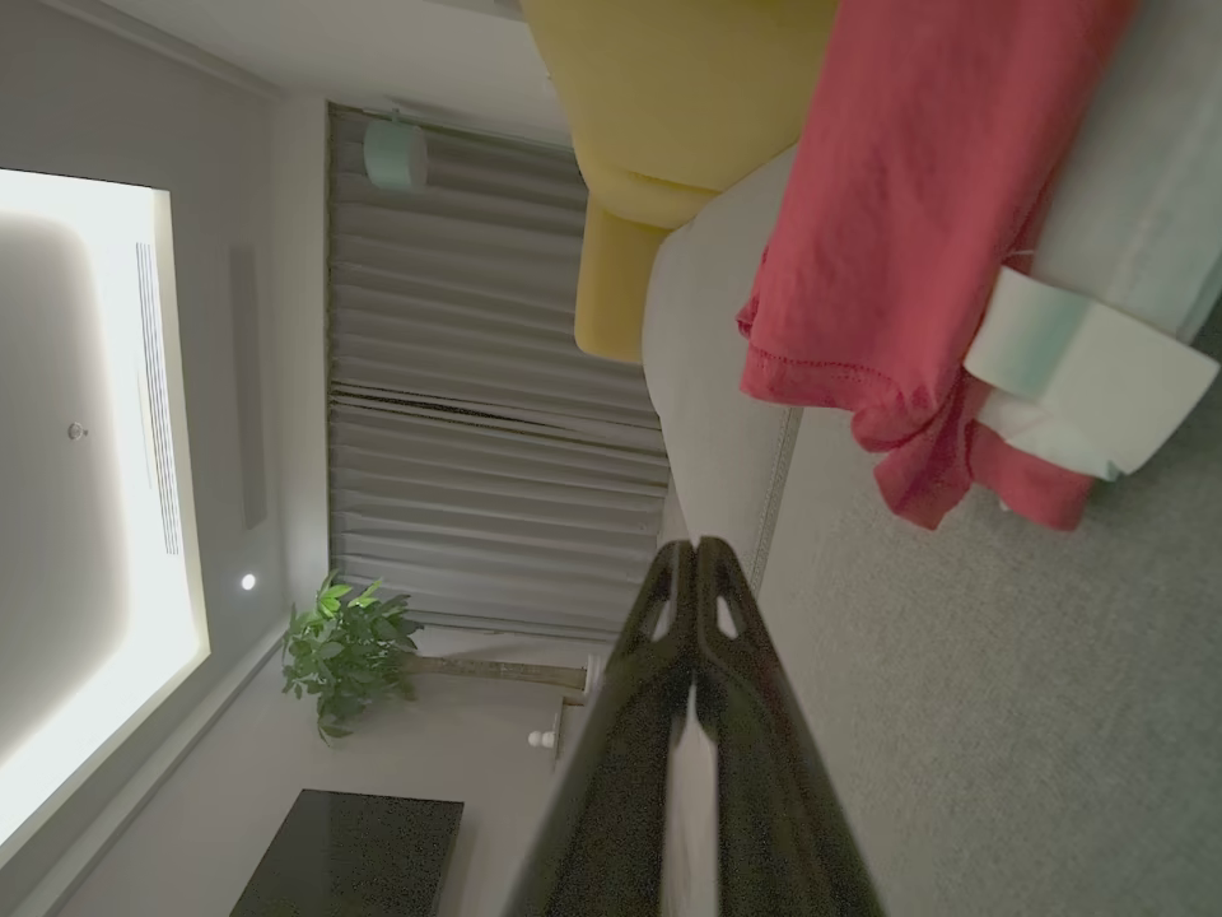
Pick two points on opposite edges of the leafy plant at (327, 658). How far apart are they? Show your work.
Real size ≈ 70.4 cm
Opposite edges: (285, 682), (405, 616)
Size in the image = √((405 - 285)² + (682 - 616)²) = 137 px
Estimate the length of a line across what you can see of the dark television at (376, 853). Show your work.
Real size ≈ 71.4 cm
Opposite edges: (265, 853), (449, 853)
Size in the image = 449 - 265 = 184 px
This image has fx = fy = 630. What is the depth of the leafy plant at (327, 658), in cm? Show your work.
Depth = focal length × real size / size in the image = 630 × 70.4 / 137 = 323.7 cm
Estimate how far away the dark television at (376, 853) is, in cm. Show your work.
Depth = focal length × real size / size in the image = 630 × 71.4 / 184 = 244.5 cm
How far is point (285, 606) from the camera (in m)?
4.00
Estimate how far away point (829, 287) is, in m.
0.20
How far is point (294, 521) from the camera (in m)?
3.80
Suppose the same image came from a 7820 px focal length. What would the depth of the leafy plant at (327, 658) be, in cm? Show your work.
Depth = focal length × real size / size in the image = 7820 × 70.4 / 137 = 4018.5 cm
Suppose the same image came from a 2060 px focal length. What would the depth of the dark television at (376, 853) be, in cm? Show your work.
Depth = focal length × real size / size in the image = 2060 × 71.4 / 184 = 799.4 cm
